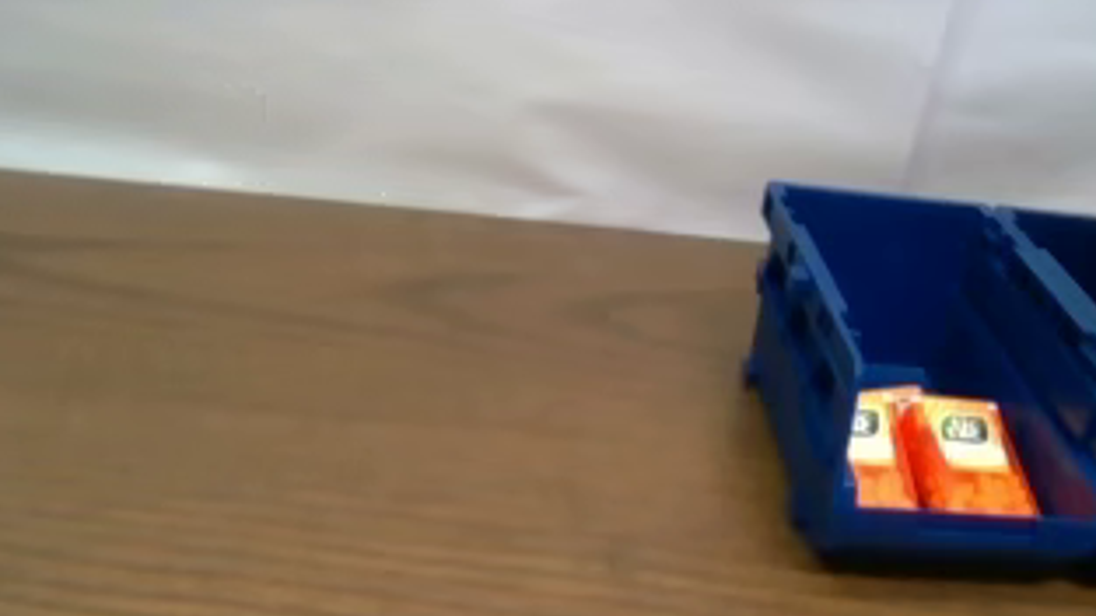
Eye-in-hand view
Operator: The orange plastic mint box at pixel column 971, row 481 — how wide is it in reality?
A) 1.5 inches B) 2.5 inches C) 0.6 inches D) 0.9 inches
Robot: A) 1.5 inches
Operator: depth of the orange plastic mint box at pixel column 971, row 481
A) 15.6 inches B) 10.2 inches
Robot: A) 15.6 inches
